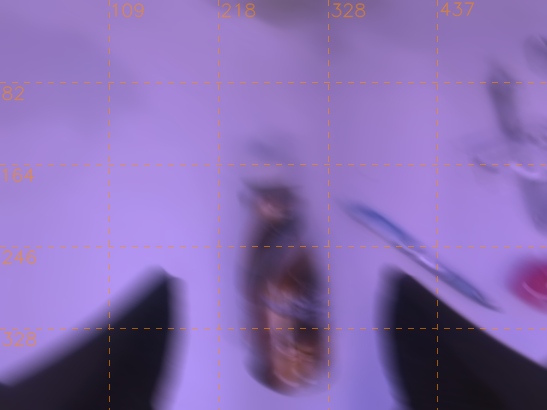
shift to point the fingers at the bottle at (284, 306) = Right: 0.004 m, down: 0.100 m.
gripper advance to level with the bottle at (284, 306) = 0.133 m.
